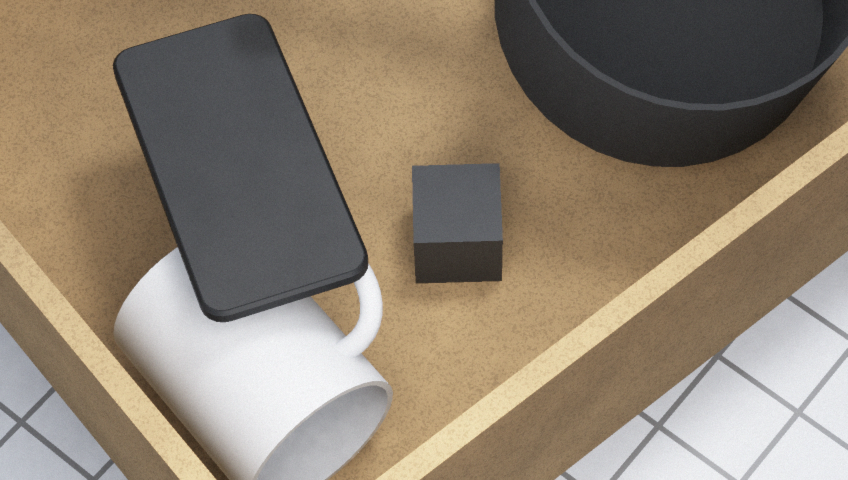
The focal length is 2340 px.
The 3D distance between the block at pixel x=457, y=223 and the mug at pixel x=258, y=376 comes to 0.13 m.
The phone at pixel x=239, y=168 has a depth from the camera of 1.05 m.
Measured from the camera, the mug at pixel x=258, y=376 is 1.02 m away.
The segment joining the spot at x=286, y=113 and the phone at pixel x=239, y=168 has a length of 0.04 m.
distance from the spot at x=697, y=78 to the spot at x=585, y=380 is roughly 0.20 m
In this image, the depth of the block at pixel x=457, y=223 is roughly 1.09 m.
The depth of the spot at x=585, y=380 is 1.00 m.
